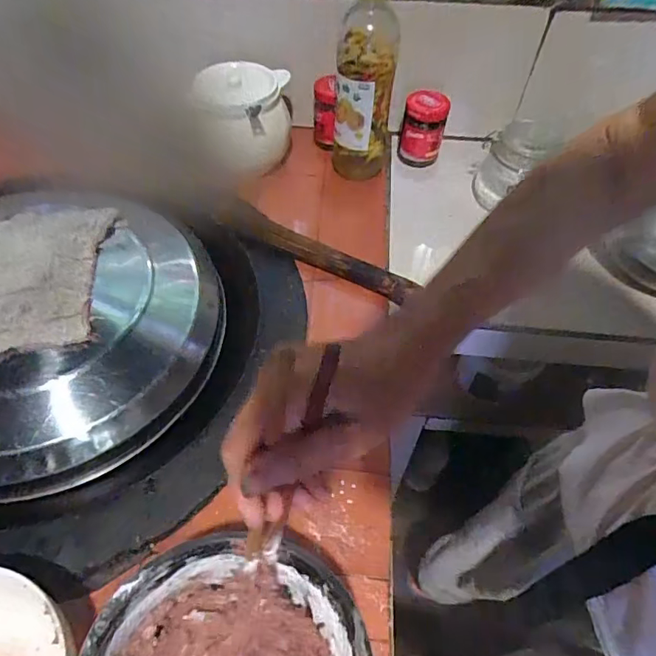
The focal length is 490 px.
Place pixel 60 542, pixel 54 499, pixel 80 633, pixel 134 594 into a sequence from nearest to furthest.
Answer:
pixel 134 594 → pixel 80 633 → pixel 60 542 → pixel 54 499

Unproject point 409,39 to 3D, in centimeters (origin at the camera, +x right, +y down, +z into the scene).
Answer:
(11.9, -42.1, 73.5)

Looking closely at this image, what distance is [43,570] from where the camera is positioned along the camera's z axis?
423mm

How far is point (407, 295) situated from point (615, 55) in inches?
19.70

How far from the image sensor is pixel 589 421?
1.583 ft

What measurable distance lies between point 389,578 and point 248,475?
0.28 m

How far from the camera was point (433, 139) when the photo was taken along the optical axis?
0.79 meters

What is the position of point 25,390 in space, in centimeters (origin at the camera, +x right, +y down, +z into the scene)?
(-31.4, 6.5, 49.3)

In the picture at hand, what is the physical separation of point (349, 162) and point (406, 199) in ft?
0.45

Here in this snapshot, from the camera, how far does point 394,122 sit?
87.3cm

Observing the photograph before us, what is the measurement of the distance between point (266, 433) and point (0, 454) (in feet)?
1.28

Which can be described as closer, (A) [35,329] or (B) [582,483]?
(B) [582,483]

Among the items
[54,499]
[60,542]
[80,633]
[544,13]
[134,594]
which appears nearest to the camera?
[134,594]

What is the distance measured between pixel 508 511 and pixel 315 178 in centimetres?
57.9

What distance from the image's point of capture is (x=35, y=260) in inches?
20.79

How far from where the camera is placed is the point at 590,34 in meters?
0.74

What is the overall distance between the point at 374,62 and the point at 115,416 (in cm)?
53.6

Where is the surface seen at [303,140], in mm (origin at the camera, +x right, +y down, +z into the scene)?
(-42, -317, 838)

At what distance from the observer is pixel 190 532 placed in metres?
0.45

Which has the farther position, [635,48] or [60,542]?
[635,48]

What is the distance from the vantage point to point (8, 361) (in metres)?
0.49

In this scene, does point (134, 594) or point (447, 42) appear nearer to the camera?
point (134, 594)

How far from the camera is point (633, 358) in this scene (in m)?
0.66
